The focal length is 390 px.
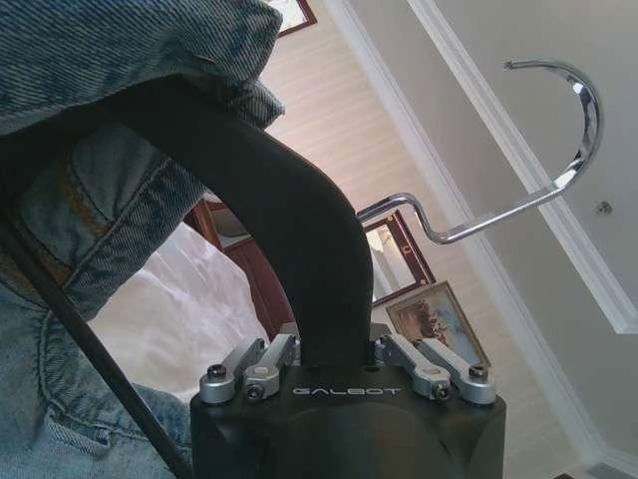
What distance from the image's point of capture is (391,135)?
3.953 meters

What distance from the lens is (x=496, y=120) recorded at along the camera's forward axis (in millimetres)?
2768

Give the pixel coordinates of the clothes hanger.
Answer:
(299, 229)

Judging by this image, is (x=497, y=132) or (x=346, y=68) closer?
(x=497, y=132)

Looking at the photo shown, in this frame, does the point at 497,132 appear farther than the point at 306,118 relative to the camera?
No

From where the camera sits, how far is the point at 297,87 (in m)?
4.127

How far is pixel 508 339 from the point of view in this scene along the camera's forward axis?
11.295 feet

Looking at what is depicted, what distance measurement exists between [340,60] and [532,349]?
3413 millimetres

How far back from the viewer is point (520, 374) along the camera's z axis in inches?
132.75

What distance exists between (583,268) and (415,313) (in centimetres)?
139.9

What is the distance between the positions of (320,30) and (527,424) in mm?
4366

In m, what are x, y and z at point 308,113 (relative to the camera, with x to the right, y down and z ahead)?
(-0.060, -1.338, 4.053)

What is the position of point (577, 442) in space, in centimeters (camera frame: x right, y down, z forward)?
(219.3, 167.0, 321.7)

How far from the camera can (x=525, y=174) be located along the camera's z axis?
2670 millimetres

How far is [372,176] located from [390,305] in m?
1.275

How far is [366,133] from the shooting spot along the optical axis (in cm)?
397.2

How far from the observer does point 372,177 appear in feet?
12.664
